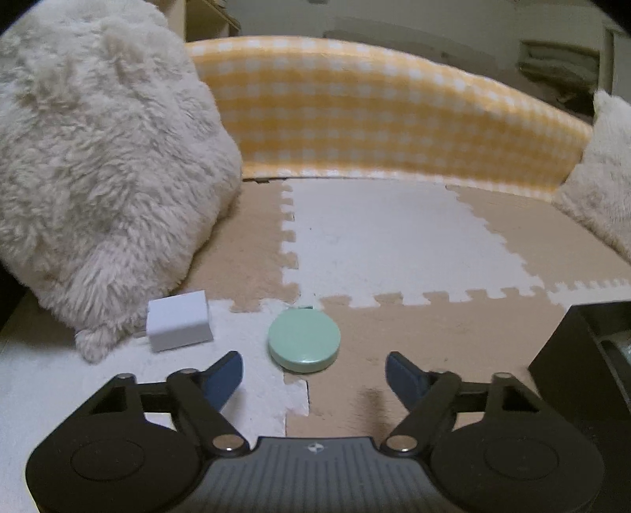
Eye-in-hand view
[request] is the surface at (430, 262) closer than 20cm to the camera
Reply YES or NO.
[reply] NO.
[request] What's the distance to the surface at (549, 309) from the camera position in cm? Roughly is fine. Tell me briefly.
[reply] Roughly 24cm.
[request] How far is it from the surface at (90, 296) over to the surface at (549, 309) in cm? Roughly is fine. Tell me briefly.
[reply] Around 42cm.
[request] How far would I have to move to get from the surface at (124, 453) to the surface at (225, 414) in a straight line in cm? Roughly is fine. Tell me briefly.
[reply] Around 12cm, point to point.
[request] Compare the surface at (124, 453) with the surface at (90, 296): which one is closer to the camera? Answer in a sentence.
[reply] The surface at (124, 453) is in front.
[request] Camera-to-surface at (544, 201) range in cm? Roughly is fine. Tell me briefly.
[reply] About 50cm from the camera.
[request] Give the depth of the surface at (225, 414) relative to the camera. In cm, please. Roughly is fine. Tell me briefly.
[reply] Maybe 16cm.
